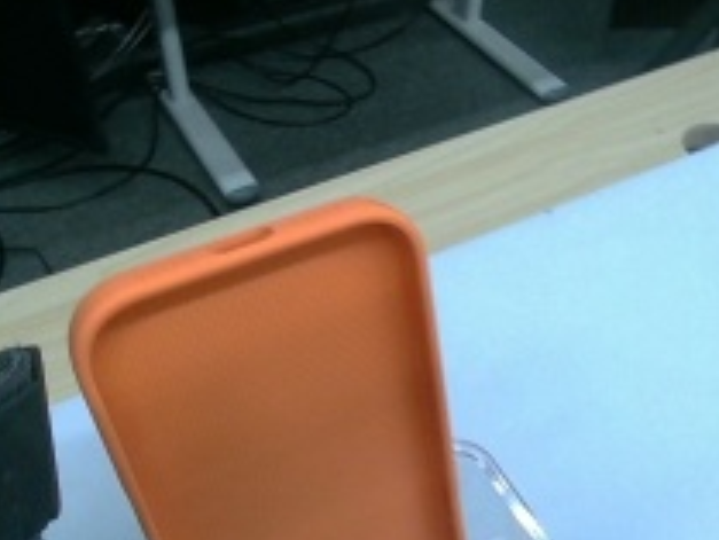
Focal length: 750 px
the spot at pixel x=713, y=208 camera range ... 38.1 cm
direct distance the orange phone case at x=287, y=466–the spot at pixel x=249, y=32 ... 183.2 cm
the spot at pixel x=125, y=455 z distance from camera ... 14.9 cm
